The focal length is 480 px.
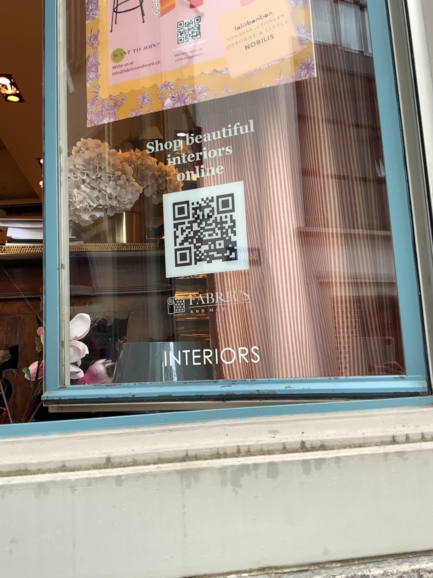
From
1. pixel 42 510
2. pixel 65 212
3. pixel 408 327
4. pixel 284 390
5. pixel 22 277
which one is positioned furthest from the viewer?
pixel 22 277

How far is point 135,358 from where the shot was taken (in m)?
1.19

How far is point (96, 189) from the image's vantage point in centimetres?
144

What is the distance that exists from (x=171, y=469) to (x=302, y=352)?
56 centimetres

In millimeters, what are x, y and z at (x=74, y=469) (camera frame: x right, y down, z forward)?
(-191, 253, 651)

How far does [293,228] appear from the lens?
1166 mm

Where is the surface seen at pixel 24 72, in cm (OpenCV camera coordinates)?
(-140, -154, 353)

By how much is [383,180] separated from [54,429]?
3.35 ft

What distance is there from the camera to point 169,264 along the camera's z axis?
45.7 inches

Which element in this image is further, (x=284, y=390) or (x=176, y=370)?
(x=176, y=370)

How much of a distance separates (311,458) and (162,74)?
98 cm

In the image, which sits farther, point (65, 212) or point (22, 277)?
point (22, 277)

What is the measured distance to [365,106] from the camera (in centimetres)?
134

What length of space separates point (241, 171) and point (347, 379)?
2.02 feet

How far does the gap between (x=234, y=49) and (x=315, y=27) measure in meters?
0.28

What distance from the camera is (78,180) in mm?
1443

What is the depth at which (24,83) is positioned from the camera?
140 inches

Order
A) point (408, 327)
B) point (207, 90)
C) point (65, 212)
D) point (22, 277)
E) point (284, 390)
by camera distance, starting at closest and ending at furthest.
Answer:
point (408, 327)
point (284, 390)
point (207, 90)
point (65, 212)
point (22, 277)

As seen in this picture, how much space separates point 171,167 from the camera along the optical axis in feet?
3.99

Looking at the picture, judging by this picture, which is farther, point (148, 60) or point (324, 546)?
point (148, 60)

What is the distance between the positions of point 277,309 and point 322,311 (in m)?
0.11

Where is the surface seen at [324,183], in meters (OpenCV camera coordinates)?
(0.27, -0.25, 1.20)

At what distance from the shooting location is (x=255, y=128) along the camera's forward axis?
125 cm
